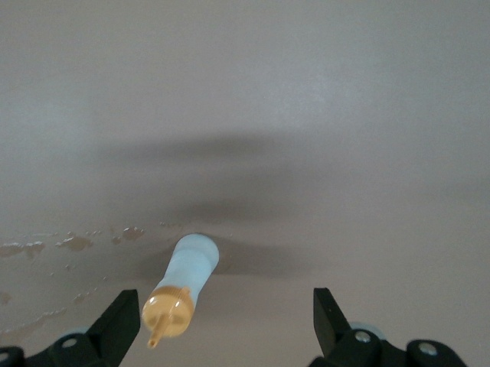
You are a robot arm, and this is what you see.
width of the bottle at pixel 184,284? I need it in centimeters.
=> Approx. 5.1 cm
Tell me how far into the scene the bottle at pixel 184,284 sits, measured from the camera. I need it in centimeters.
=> Approx. 32.4 cm
